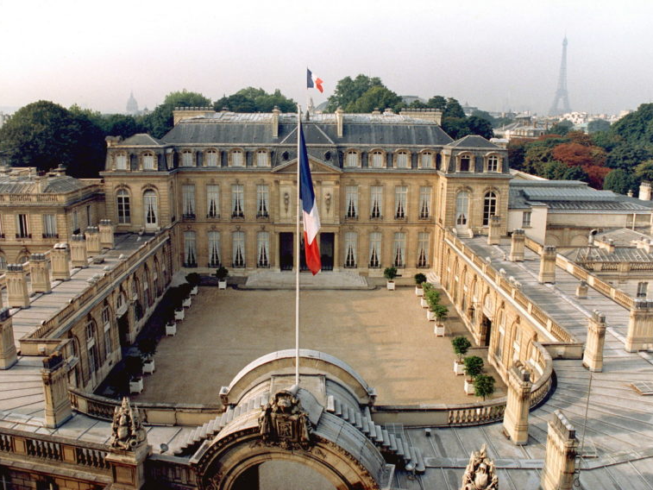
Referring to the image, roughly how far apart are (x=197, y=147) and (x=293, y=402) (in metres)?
38.6

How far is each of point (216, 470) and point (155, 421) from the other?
5641 mm

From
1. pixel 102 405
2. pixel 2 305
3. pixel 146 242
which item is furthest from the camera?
pixel 146 242

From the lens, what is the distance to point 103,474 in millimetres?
15559

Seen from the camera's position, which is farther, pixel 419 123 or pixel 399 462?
pixel 419 123

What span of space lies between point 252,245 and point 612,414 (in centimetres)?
3446

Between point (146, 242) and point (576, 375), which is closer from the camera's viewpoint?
point (576, 375)

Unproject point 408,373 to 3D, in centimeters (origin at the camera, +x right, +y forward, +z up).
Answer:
(421, 3177, -662)

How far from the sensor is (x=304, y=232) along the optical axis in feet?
58.1

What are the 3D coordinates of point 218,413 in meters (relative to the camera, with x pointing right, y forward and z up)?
(-3.15, 18.06, -4.92)

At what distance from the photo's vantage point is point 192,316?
40.5 metres

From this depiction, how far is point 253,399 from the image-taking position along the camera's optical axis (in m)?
14.2

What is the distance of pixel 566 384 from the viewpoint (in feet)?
70.0

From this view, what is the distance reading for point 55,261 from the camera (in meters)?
31.8

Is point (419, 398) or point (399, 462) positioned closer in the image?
point (399, 462)

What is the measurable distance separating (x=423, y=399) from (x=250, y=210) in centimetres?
2485

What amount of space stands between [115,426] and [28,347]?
10.1 m

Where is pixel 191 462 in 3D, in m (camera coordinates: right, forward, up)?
(-3.00, 13.79, -4.85)

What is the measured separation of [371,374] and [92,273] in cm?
1586

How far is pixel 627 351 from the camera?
23.8 metres

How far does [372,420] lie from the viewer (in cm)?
1658

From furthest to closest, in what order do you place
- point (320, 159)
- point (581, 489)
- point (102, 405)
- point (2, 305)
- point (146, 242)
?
1. point (320, 159)
2. point (146, 242)
3. point (2, 305)
4. point (102, 405)
5. point (581, 489)

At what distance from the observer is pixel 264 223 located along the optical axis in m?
49.3
